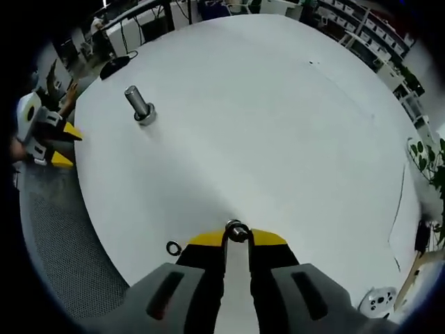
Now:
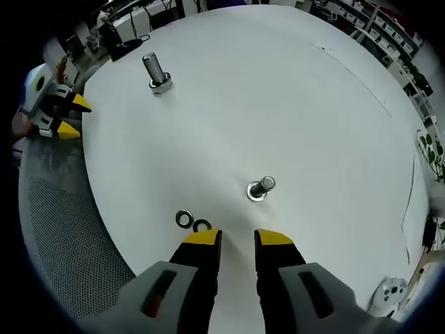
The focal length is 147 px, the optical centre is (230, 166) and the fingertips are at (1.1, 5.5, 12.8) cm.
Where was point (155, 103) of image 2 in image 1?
[141, 133]
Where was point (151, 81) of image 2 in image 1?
[136, 113]
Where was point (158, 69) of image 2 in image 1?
[141, 102]
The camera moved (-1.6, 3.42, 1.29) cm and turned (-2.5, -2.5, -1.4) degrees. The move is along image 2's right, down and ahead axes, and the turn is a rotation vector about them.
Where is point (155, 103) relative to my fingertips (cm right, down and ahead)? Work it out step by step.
In image 1: (141, 133)
Lens distortion: too large to triangulate
Depth by eye ≈ 18.4 cm
Right of the camera ≈ -11.3 cm
Down from the camera ≈ -9.4 cm
From the fingertips = (right, down, depth) − fingertips = (-11.3, -9.4, 18.4) − (1.1, 5.5, 12.8) = (-12.4, -14.9, 5.6) cm
Between the fingers? no
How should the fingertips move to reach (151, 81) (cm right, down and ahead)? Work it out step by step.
In image 1: (136, 113)
Lens distortion: too large to triangulate
Depth by eye ≈ 17.7 cm
Right of the camera ≈ -12.4 cm
Down from the camera ≈ -13.2 cm
From the fingertips = (right, down, depth) − fingertips = (-12.4, -13.2, 17.7) − (1.1, 5.5, 12.8) = (-13.5, -18.7, 4.9) cm
Between the fingers? no
